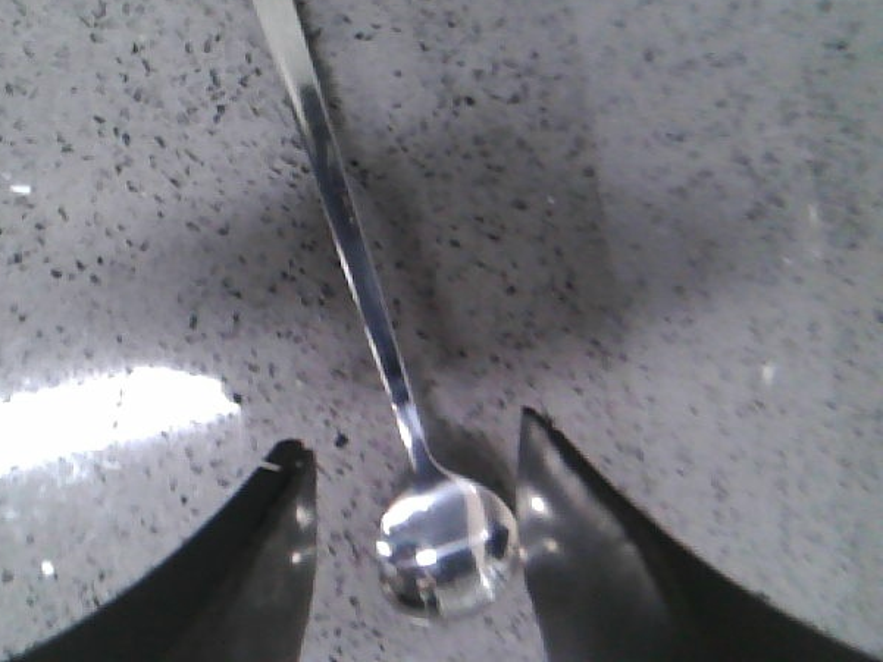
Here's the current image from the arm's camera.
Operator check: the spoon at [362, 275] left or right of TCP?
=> left
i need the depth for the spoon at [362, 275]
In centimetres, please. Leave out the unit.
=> 17.1
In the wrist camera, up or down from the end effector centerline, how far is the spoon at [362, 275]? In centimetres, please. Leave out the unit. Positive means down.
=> -1.5
